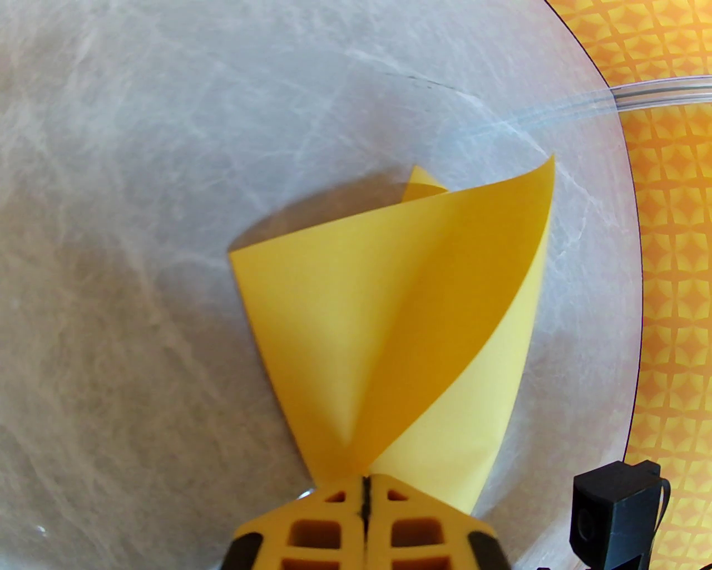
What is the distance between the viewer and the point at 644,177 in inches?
17.56

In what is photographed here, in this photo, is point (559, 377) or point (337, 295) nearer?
point (337, 295)

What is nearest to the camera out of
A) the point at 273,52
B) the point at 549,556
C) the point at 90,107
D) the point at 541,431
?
the point at 90,107

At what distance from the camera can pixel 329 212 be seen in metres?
0.099

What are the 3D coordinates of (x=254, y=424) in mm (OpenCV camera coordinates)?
(-25, 31, 86)

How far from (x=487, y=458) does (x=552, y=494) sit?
18.3cm

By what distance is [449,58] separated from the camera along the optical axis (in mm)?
134

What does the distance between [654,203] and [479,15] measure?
1.660 ft

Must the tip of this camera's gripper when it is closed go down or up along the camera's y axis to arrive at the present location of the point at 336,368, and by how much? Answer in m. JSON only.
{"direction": "up", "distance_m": 0.030}

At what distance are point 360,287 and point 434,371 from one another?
2.7 centimetres

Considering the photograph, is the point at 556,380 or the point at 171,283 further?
the point at 556,380

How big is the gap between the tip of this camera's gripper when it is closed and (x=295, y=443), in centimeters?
1.3

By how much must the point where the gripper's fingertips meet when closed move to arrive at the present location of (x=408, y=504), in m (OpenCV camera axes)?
(0.017, -0.001, -0.019)

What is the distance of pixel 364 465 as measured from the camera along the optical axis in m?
0.087

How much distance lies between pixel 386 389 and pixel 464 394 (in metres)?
0.020

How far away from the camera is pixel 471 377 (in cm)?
8.9

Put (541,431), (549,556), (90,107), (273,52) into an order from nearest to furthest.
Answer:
(90,107) → (273,52) → (541,431) → (549,556)

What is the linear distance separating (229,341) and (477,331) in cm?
5.9

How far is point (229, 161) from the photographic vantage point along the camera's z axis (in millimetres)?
81

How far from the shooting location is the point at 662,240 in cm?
43.4

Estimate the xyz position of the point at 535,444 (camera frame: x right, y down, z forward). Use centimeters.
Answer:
(10.4, 8.3, 18.3)

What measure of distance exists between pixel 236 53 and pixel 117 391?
89 mm

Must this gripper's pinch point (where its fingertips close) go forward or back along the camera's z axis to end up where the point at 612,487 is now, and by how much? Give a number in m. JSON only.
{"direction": "forward", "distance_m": 0.024}

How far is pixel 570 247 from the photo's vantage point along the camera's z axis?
0.206 m

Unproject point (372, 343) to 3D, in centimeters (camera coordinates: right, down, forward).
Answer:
(0.4, 1.0, 8.8)

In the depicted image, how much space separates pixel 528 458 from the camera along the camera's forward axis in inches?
7.03

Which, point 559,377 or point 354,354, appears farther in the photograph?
point 559,377
